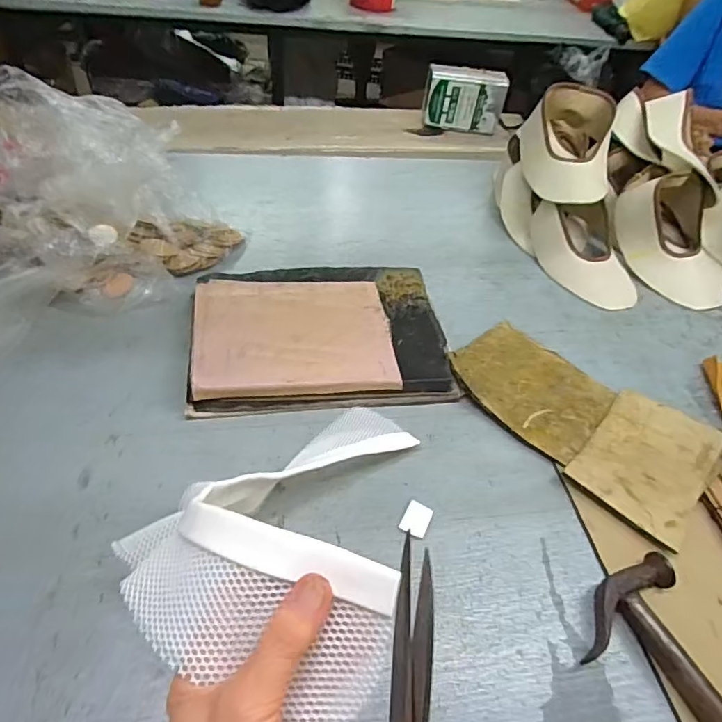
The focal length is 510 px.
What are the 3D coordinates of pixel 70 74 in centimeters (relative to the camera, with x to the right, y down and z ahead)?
(-119.0, -117.3, 209.1)

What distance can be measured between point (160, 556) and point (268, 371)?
264 mm

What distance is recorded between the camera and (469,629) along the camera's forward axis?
0.438 meters

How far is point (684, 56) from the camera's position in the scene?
3.783ft

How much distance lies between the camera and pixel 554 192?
0.780 meters

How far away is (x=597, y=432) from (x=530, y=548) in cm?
16.5

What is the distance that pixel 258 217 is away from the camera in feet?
2.650

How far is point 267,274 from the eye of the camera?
0.652m

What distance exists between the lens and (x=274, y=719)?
0.221m

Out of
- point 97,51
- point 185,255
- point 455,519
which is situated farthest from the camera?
point 97,51

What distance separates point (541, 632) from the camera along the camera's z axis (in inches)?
17.22

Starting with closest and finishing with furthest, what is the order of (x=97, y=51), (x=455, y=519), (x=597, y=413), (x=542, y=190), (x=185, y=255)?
1. (x=455, y=519)
2. (x=597, y=413)
3. (x=185, y=255)
4. (x=542, y=190)
5. (x=97, y=51)

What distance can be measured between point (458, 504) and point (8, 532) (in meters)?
0.412

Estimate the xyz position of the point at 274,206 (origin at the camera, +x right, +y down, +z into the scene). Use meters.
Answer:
(-0.142, -0.254, 0.838)

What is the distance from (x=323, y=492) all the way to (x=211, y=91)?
2064mm

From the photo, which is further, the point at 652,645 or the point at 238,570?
the point at 652,645

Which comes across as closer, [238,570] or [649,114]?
[238,570]

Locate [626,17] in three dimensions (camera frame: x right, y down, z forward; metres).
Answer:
(0.909, -1.176, 1.749)

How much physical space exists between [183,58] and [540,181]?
1.817 meters

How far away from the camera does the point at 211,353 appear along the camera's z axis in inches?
21.67

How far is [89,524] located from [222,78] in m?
2.090

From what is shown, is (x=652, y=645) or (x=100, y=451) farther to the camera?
(x=100, y=451)

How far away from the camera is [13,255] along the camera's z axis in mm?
599
